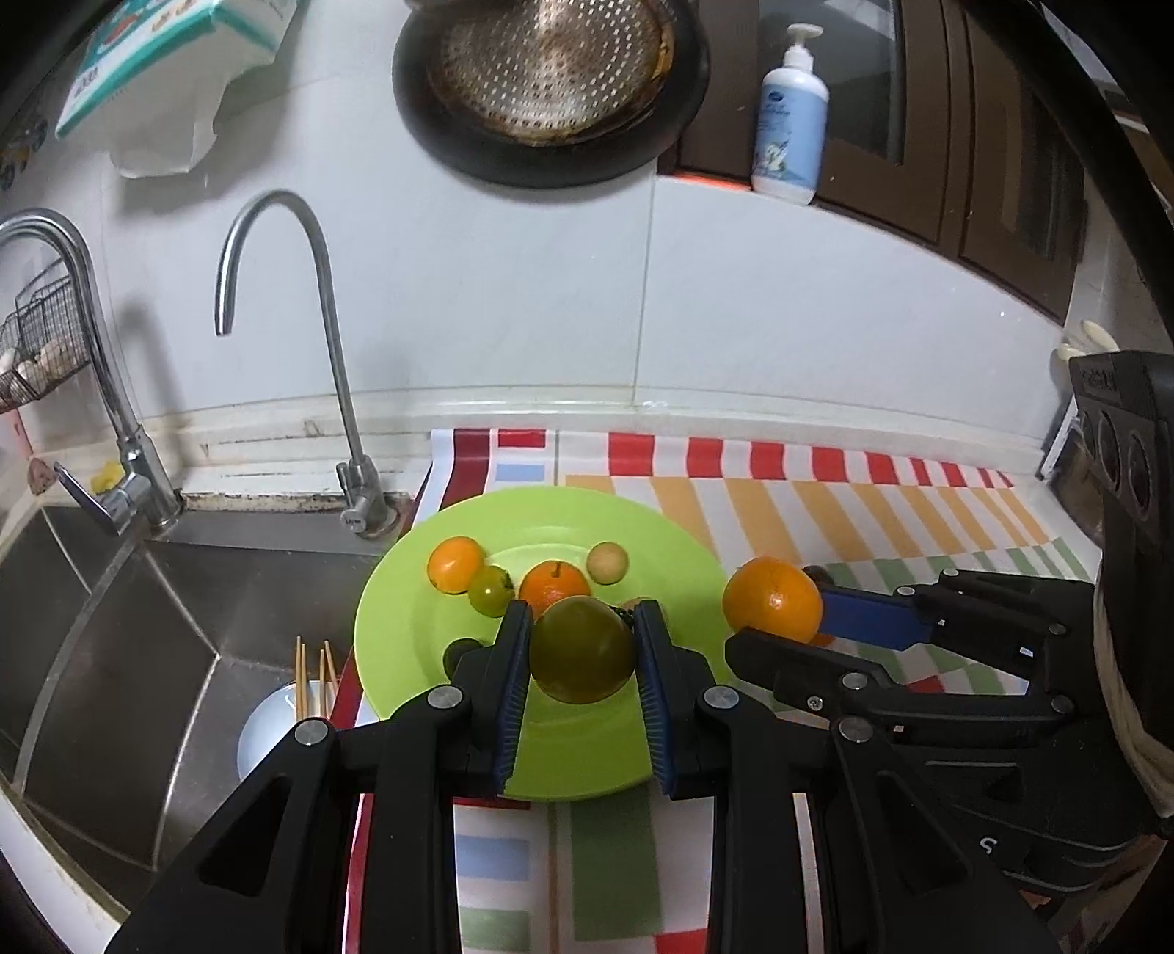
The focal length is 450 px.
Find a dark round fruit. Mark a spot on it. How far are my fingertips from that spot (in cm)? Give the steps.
Where the fingertips would meet: pixel (581, 616), depth ≈ 13.1 cm
Dark round fruit: pixel (580, 647), depth ≈ 10.1 cm
Forward = object depth - fingertip depth = 10.1 - 13.1 = -3.0 cm
Right of the fingertips ≈ 0.0 cm
Down from the fingertips ≈ 0.0 cm
Straight-line distance = √(forward² + right² + down²) = √((-3.0)² + 0.0² + 0.0²) = 3.0 cm
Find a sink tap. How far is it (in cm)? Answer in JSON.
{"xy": [368, 514], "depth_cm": 31.2}
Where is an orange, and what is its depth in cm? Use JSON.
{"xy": [772, 597], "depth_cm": 13.2}
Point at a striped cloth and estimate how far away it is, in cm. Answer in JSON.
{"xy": [596, 875], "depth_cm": 14.5}
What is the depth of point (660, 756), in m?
0.074
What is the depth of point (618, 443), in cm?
39.5
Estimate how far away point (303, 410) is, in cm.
37.2
